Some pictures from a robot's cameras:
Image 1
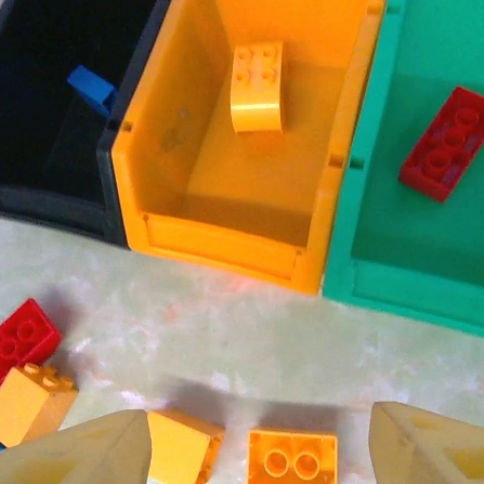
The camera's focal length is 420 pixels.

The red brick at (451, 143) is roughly 3.2cm across.
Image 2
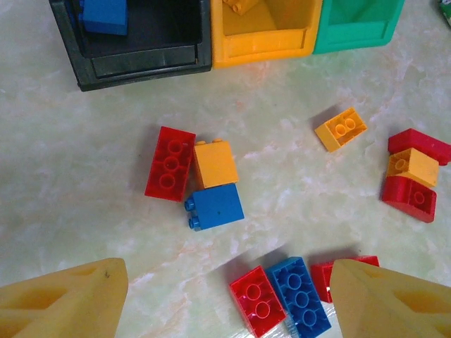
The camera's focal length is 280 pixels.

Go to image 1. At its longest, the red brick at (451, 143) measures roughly 6.6cm.
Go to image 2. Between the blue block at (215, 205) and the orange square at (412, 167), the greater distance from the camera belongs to the orange square.
